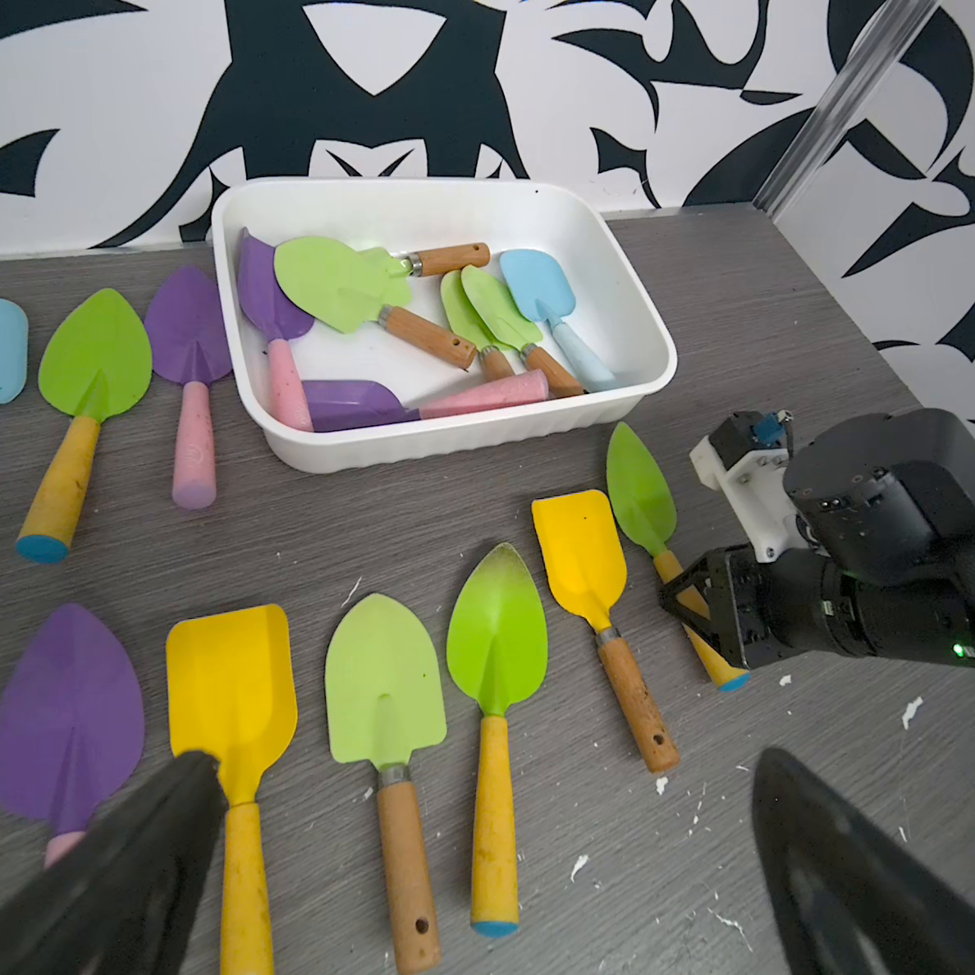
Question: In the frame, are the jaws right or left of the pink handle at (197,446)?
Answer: Right

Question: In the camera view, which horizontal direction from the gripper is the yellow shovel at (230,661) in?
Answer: Left

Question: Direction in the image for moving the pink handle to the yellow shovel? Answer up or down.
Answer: Down

